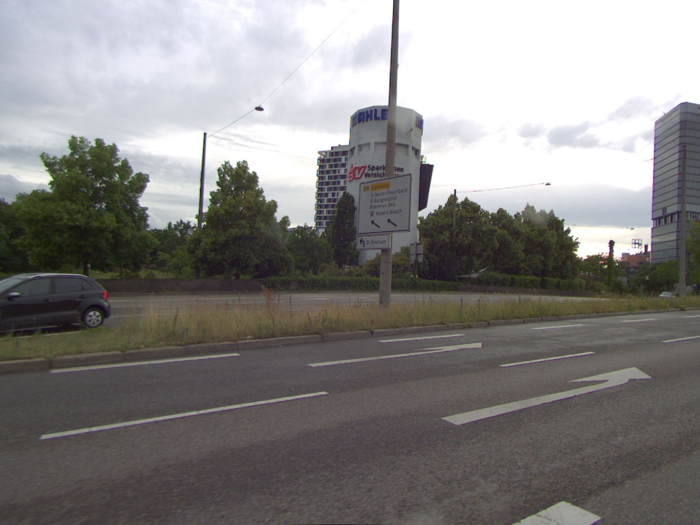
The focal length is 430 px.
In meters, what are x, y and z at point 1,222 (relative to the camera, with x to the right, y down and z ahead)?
(-64.35, -7.00, 77.99)

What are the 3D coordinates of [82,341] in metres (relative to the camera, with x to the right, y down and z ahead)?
(-4.82, 1.37, 7.62)

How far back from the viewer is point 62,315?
10.9 m

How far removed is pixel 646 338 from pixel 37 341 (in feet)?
42.9

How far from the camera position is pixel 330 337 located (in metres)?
10.1

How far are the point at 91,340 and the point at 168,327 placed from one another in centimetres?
147

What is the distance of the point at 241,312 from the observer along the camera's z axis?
1063 cm

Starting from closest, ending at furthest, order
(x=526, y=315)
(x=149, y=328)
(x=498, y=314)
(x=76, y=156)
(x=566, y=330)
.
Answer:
(x=149, y=328)
(x=566, y=330)
(x=498, y=314)
(x=526, y=315)
(x=76, y=156)

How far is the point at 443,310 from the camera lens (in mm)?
14470

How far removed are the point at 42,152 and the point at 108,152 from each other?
385 centimetres

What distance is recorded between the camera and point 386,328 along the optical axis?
11604 millimetres

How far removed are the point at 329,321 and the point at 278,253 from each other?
2340 cm

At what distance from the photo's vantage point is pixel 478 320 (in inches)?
562

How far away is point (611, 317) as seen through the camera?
16.0 m

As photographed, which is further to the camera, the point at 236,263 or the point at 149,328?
the point at 236,263

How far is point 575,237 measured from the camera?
261 feet

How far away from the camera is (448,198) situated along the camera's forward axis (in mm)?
51957

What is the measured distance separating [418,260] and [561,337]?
3340cm

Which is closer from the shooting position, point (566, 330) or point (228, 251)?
point (566, 330)

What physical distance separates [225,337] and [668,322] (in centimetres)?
1451

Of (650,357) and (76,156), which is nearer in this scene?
(650,357)

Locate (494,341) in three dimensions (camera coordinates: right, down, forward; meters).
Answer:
(3.22, 1.69, 9.69)

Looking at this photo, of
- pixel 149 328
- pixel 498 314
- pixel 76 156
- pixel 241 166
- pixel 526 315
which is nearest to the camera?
pixel 149 328
